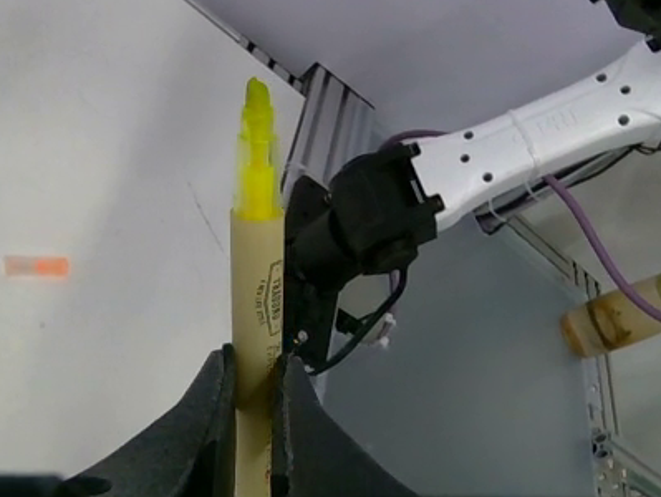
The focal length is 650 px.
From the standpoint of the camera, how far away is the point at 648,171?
0.826 metres

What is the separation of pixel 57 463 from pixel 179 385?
0.106 metres

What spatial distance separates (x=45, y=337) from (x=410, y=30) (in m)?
0.514

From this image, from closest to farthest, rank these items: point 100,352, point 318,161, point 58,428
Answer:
point 58,428 < point 100,352 < point 318,161

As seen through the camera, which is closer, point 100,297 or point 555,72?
point 100,297

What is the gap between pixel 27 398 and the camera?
15.06 inches

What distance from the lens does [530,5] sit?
69.1cm

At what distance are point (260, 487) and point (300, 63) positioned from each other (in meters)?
0.687

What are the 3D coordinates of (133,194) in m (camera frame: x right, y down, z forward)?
(-0.157, -0.043, 0.511)

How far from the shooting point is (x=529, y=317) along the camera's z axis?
85.4cm

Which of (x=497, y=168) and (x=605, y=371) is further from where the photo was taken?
(x=605, y=371)

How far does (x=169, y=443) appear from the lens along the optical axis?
9.0 cm

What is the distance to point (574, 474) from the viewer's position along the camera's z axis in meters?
0.758

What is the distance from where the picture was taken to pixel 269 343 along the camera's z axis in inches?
5.38

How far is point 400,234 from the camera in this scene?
496 millimetres

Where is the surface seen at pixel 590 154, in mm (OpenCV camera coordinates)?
(186, -67, 483)

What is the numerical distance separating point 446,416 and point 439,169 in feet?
0.907

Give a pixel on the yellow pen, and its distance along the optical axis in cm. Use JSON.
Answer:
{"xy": [254, 262], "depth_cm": 12.9}
